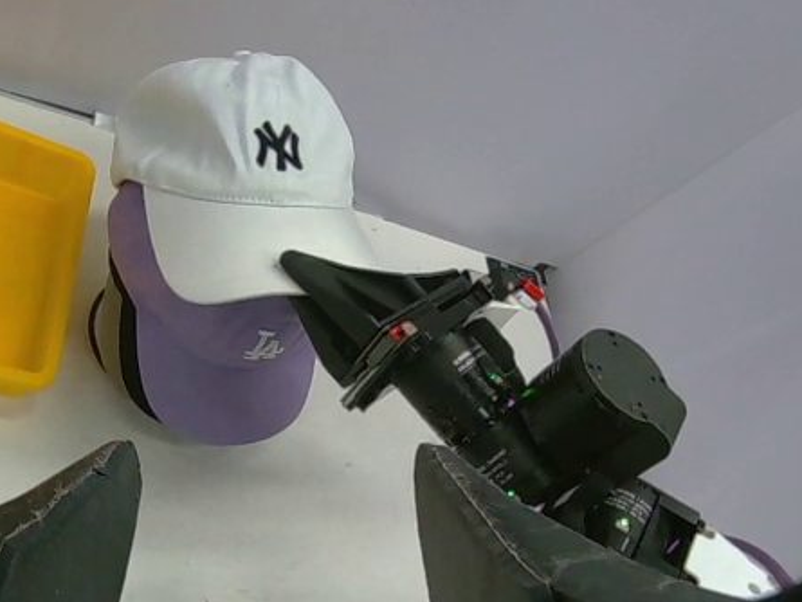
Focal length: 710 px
Suppose you stand behind the camera facing the same way. Which shoulder, right or left, is the lavender cap @ x=215, y=364 farther from?

right

Suppose the wrist-camera picture is spun 180 degrees. Of the lavender cap @ x=215, y=364 or the white cap @ x=233, y=141, which ends up closer to the image's bottom?

the white cap

Which vertical line of a 3x3 composition grid lies farther from the lavender cap @ x=215, y=364: left or right?

right

Rotate this image 180 degrees: would the white cap @ x=233, y=141 then appear lower than the lavender cap @ x=215, y=364?

yes

